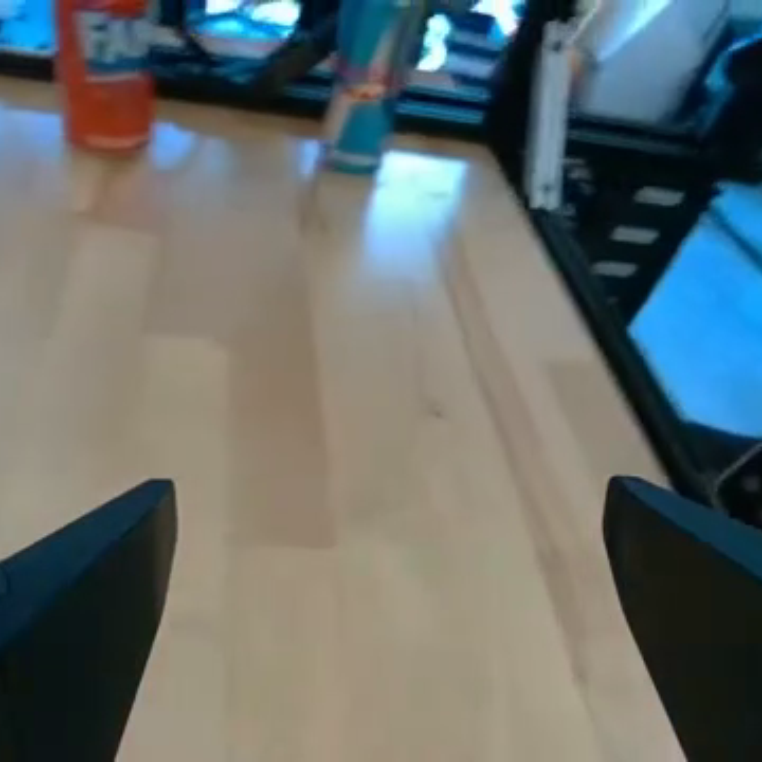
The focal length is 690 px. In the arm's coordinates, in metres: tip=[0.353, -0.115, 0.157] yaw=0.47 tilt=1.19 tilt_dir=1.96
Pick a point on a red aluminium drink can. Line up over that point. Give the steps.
Red aluminium drink can: at (119, 73)
Spot straight below the gripper: below the image
Offset right in the image ≈ -0.124 m
Offset up in the image ≈ 0.414 m
Image right, in the arm's axes = (cos(yaw), sin(yaw)) = (cos(0.47), sin(0.47)) = (0.892, 0.453)
Image up, in the arm's axes = (-sin(yaw), cos(yaw)) = (-0.453, 0.892)
Move = offset right × image right + offset up × image up = -0.124 × (0.892, 0.453) + 0.414 × (-0.453, 0.892) = (-0.298, 0.313) m
New position = tip + move = (0.353, -0.115) + (-0.298, 0.313) = (0.055, 0.198) m
Distance to move = √((-0.298)² + 0.313²) = 0.432 m
Already lined up (within 0.02 m)? 0.432 ≥ 0.02, so no
